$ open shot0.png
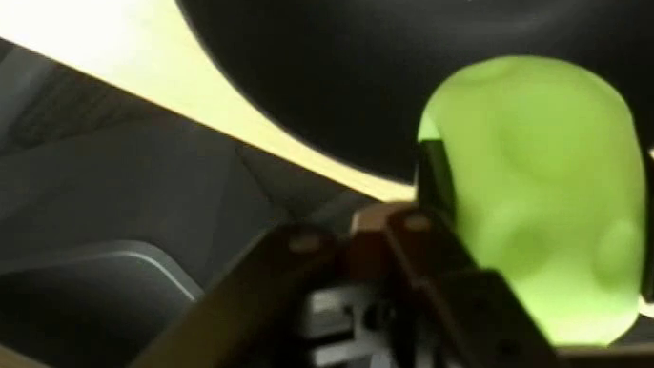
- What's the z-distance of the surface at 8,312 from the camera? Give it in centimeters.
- 94.2 centimetres
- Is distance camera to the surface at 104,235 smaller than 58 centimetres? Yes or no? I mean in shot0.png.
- no
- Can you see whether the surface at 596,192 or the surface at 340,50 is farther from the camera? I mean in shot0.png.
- the surface at 340,50
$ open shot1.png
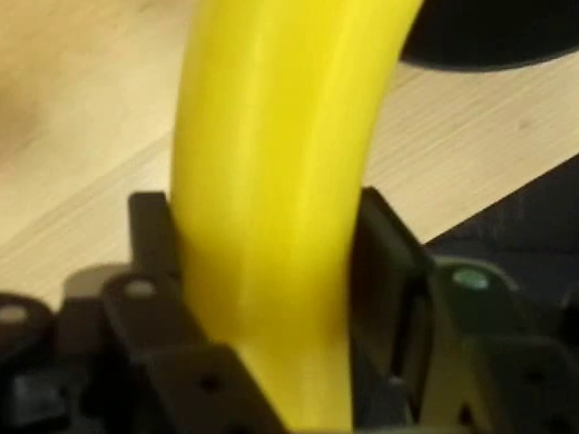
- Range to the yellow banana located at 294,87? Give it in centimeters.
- 12.9 centimetres
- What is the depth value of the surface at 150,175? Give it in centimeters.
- 33.9 centimetres
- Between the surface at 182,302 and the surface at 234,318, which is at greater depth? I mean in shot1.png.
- the surface at 234,318
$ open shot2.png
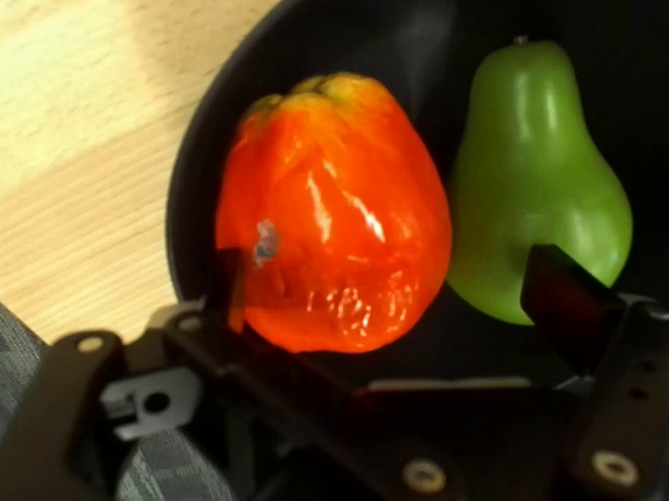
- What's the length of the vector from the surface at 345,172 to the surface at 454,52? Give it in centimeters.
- 7.9 centimetres
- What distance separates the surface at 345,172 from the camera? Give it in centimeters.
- 13.9 centimetres
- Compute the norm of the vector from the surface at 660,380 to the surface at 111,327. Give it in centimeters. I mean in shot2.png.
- 21.7 centimetres
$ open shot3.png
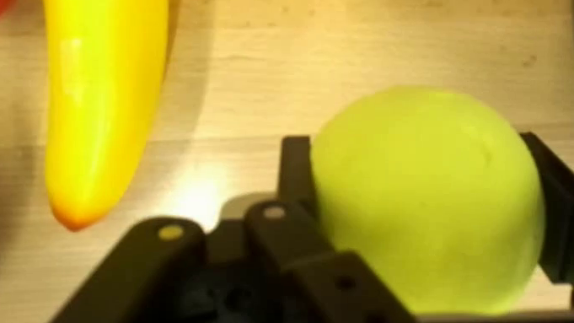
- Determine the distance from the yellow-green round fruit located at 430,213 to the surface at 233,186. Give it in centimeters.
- 14.9 centimetres
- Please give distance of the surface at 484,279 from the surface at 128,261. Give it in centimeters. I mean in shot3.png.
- 7.5 centimetres
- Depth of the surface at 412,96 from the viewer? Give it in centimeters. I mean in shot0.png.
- 24.3 centimetres
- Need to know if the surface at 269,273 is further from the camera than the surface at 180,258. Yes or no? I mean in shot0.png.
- no
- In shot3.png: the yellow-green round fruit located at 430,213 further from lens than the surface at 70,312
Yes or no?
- yes
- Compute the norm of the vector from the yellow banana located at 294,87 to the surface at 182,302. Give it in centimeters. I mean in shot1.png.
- 3.8 centimetres
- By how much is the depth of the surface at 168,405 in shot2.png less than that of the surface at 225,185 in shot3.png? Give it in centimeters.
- 16.5 centimetres
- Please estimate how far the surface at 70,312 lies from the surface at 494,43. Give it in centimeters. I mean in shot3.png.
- 19.8 centimetres
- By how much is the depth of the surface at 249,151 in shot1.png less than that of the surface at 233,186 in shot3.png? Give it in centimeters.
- 13.9 centimetres
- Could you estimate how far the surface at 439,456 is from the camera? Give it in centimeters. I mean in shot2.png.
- 7.1 centimetres
